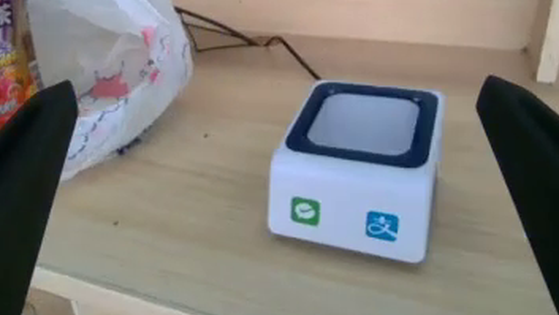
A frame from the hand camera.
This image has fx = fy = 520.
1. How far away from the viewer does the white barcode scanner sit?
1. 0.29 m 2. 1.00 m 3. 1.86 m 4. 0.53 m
1
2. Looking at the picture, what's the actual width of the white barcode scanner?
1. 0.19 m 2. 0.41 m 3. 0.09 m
3
